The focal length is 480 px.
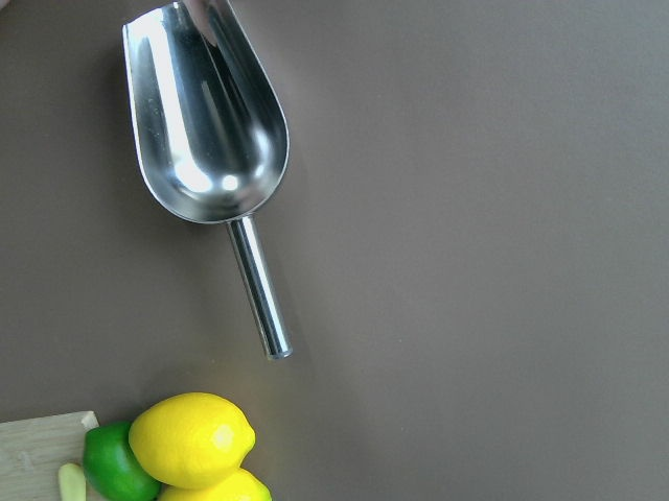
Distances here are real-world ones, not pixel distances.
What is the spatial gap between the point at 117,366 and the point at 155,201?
5.57 inches

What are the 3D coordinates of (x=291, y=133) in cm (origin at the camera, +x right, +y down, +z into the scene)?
(-3.1, -8.1, 33.6)

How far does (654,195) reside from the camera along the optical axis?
1.093 ft

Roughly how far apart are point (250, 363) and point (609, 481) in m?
0.308

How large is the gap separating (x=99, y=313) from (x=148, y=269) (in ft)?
0.185

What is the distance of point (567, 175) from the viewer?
33.3 centimetres

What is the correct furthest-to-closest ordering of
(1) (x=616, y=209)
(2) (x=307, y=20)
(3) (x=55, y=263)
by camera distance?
1. (3) (x=55, y=263)
2. (1) (x=616, y=209)
3. (2) (x=307, y=20)

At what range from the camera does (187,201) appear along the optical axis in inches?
12.32

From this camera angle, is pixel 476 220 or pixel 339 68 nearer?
pixel 339 68

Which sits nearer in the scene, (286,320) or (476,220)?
(476,220)

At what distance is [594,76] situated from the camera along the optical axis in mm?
316

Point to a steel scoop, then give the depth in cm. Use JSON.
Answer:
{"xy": [204, 116], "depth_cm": 31.8}

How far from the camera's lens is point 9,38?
32.9cm

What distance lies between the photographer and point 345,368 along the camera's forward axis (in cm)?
37.9

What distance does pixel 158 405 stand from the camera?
0.363 m

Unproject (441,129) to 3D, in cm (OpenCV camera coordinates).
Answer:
(7.2, -8.1, 33.0)

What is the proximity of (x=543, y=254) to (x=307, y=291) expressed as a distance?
0.569 ft

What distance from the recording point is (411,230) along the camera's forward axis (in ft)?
1.143
